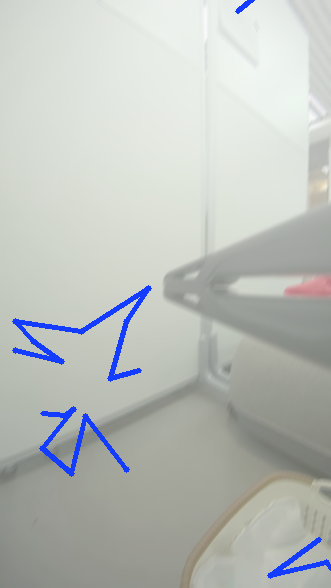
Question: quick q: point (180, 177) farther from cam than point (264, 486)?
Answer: Yep

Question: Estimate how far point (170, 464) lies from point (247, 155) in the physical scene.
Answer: 116.5 centimeters

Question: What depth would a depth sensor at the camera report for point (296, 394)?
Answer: 55.6 centimeters

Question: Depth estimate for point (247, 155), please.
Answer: 93.9 centimeters

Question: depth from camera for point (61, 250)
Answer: 56.7 centimeters

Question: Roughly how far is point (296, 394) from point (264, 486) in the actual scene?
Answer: 24.3 centimeters

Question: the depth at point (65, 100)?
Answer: 52.8 centimeters

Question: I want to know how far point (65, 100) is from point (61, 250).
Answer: 37.0 centimeters

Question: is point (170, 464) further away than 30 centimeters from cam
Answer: Yep

